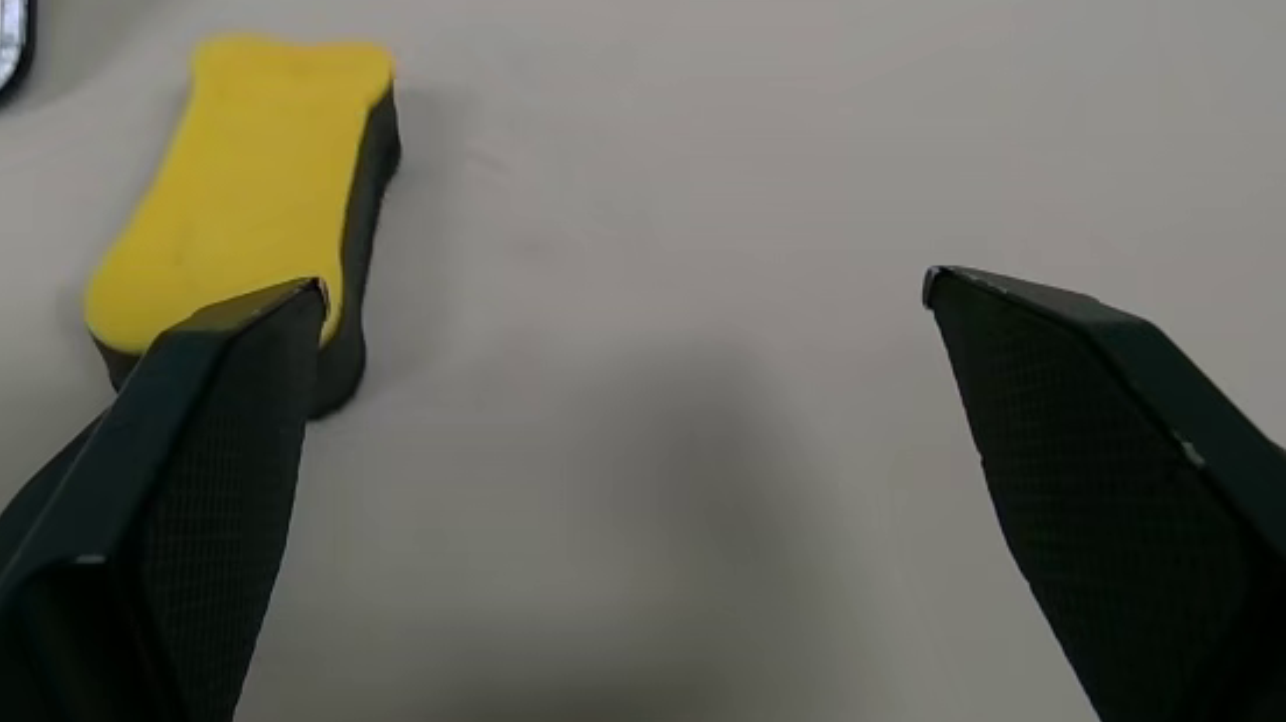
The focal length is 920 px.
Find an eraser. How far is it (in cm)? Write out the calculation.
Position in the image: (250, 199)
Opposite edges: (146, 188), (374, 228)
Apparent span = √((374 − 146)² + (228 − 188)²) = 231 px
Actual span ≈ 3.4 cm
Depth = focal length × actual span / apparent span = 920 × 3.4 / 231 = 13.5 cm
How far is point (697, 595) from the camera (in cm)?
10.4
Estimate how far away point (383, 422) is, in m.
0.13
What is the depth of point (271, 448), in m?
0.08
